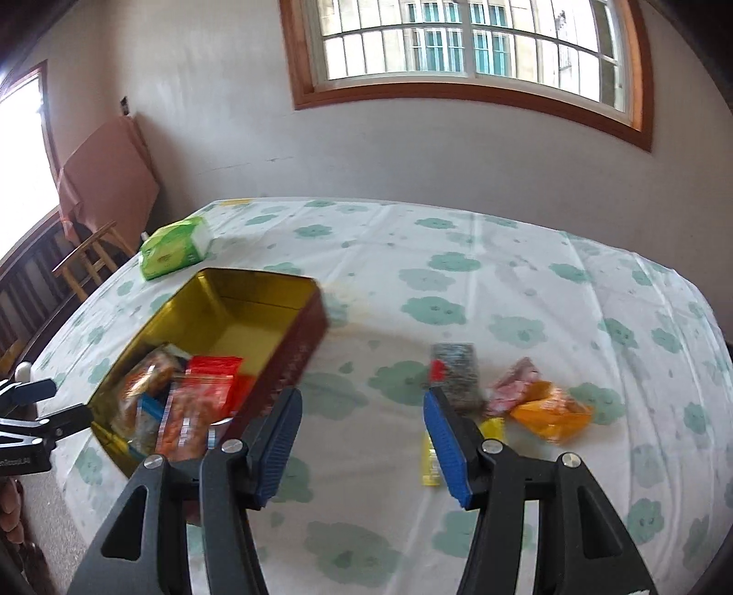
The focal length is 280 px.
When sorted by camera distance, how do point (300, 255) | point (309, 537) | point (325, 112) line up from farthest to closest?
point (325, 112), point (300, 255), point (309, 537)

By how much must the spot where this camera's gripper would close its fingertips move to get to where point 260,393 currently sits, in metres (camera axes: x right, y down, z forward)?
(-0.072, 0.018, 0.056)

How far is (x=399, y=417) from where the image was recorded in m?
0.206

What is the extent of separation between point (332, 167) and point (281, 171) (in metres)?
0.306

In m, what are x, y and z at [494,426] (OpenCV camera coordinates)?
(0.093, 0.077, 0.170)

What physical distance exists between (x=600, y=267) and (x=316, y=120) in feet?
3.981

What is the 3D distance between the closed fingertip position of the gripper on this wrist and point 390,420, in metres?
0.089

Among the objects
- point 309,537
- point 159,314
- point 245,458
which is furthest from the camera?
point 159,314

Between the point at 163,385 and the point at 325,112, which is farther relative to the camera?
the point at 325,112

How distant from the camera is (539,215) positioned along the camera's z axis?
91.1cm

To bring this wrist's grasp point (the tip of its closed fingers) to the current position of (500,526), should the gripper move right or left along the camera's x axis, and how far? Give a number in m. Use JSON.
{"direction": "right", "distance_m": 0.029}

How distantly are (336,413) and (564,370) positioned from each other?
0.696 feet

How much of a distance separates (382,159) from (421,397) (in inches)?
43.46

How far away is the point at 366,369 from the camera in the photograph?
24.3 cm

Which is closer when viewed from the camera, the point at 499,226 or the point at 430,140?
the point at 499,226

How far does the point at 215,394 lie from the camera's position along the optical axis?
0.646 ft

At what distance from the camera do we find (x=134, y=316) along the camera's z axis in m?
0.341

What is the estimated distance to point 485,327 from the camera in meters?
0.261

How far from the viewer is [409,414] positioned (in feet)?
0.677

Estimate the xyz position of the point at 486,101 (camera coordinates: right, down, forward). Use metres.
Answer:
(0.451, -0.772, 0.717)

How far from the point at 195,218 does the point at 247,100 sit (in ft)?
3.756

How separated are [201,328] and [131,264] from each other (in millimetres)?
420

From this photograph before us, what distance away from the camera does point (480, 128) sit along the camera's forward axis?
2.630 feet

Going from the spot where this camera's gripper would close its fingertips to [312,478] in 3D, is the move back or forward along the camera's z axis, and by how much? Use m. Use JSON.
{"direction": "forward", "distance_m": 0.046}

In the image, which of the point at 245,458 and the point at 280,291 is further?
the point at 280,291

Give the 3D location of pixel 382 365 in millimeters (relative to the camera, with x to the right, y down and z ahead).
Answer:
(19, 43, 243)

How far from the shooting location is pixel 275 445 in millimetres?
80
